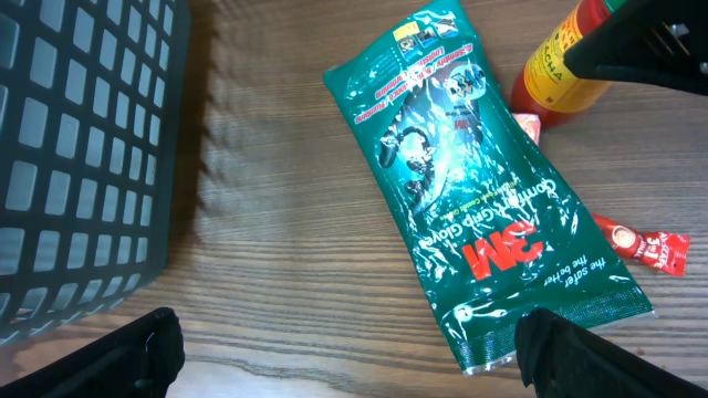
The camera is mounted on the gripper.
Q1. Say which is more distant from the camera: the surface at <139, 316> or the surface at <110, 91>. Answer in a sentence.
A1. For the surface at <139, 316> versus the surface at <110, 91>, the deeper object is the surface at <139, 316>.

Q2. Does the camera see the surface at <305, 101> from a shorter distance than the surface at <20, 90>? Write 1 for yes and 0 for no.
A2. 0

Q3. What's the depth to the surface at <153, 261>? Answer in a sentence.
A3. From the viewpoint of this photo, the surface at <153, 261> is 12.7 in away.

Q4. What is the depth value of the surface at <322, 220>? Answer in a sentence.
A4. In this image, the depth of the surface at <322, 220> is roughly 13.4 in.

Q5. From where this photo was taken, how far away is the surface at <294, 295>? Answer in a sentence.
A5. The camera sees the surface at <294, 295> at a depth of 13.1 in.

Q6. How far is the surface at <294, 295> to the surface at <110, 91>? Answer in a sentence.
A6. In the real scene, the surface at <294, 295> and the surface at <110, 91> are separated by 8.7 in, point to point.

